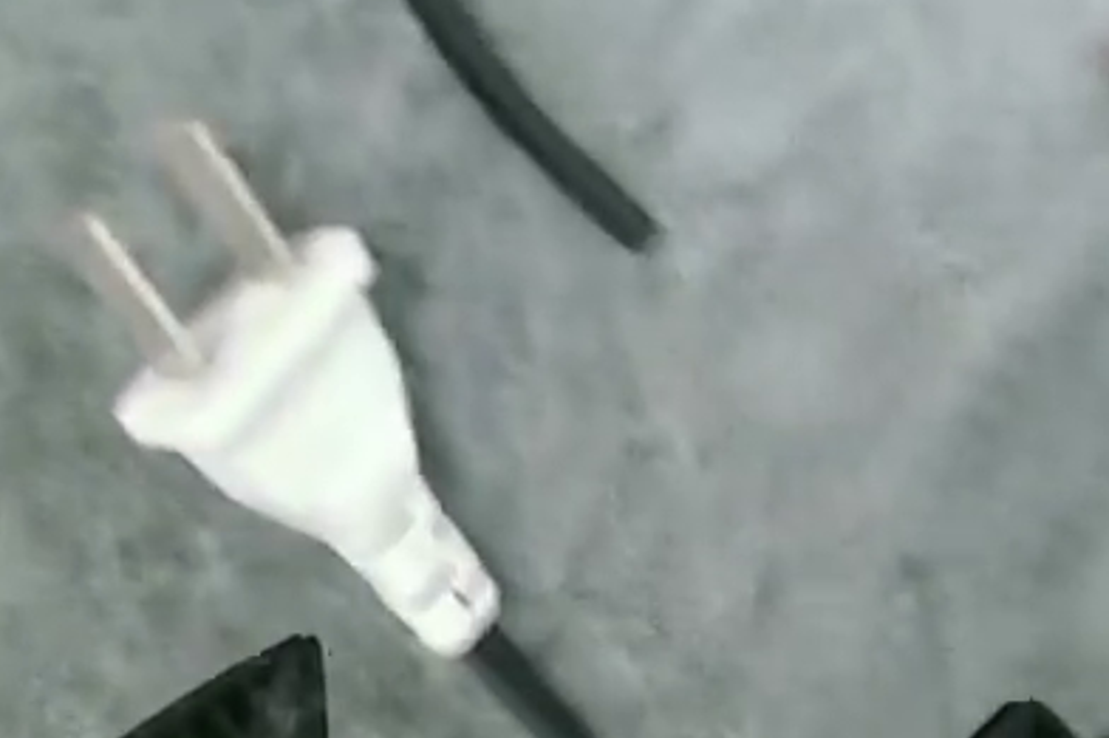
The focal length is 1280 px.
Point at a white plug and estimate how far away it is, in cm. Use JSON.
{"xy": [278, 397], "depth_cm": 11.4}
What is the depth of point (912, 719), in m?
0.143
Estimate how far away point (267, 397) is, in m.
0.113
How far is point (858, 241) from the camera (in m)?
0.115
